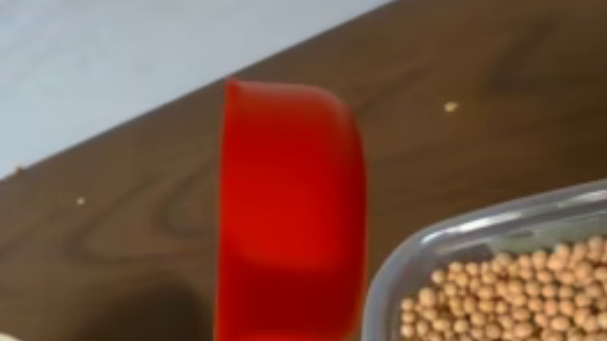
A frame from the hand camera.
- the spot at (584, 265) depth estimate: 29 cm
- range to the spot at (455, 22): 46 cm
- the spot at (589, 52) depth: 40 cm
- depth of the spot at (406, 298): 31 cm
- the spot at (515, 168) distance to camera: 39 cm
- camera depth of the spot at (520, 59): 43 cm
